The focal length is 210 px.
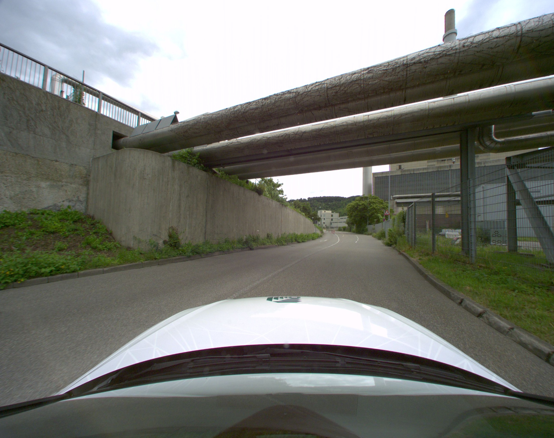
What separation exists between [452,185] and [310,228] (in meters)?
30.6

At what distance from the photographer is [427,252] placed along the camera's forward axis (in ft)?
28.9

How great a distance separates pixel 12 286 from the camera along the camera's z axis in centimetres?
459

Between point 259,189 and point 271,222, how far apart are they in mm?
3366

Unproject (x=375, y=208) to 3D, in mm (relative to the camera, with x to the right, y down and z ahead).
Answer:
(29492, -2723, 64768)

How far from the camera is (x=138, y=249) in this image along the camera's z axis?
794 cm

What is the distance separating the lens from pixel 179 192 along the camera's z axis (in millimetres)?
9566

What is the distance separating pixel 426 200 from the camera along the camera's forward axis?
928 cm

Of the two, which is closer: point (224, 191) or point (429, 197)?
point (429, 197)

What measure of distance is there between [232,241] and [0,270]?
798cm

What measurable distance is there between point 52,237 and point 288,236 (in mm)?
14857

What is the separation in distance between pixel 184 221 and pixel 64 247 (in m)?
4.07

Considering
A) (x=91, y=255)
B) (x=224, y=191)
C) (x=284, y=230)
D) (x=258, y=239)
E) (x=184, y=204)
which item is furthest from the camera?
(x=284, y=230)

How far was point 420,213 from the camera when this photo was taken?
9995 mm

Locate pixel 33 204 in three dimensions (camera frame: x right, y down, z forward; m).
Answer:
(-9.88, -0.52, 8.26)

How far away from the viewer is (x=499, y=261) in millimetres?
5367

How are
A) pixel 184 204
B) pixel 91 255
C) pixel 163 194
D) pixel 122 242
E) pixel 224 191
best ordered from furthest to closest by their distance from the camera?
pixel 224 191 > pixel 184 204 > pixel 163 194 > pixel 122 242 > pixel 91 255

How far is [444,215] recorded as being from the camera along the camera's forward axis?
7.62 m

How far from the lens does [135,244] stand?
321 inches

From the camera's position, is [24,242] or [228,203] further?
[228,203]

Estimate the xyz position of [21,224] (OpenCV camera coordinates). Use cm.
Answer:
(-876, 24, 701)

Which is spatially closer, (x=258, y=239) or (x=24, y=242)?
(x=24, y=242)

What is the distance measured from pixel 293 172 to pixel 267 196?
459 cm
